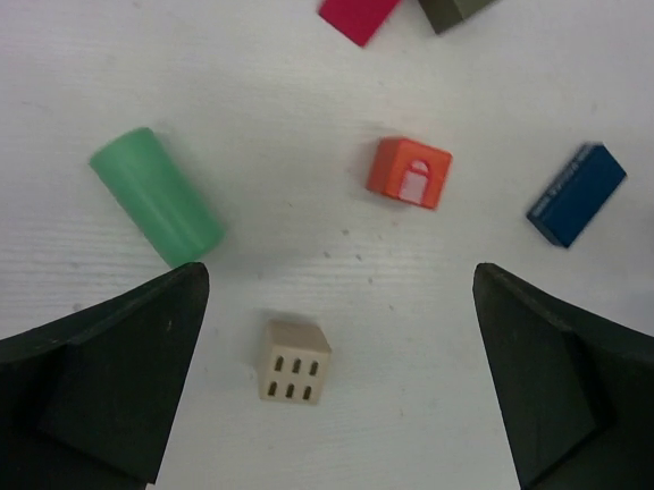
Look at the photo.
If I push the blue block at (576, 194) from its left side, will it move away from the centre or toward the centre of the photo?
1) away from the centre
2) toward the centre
1

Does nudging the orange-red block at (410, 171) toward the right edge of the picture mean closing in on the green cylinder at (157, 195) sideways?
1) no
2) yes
1

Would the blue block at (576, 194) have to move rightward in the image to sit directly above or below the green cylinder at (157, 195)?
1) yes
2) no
2

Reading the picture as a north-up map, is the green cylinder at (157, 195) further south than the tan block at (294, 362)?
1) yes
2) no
2

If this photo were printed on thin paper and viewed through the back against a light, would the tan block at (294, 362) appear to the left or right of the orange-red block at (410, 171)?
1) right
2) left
1

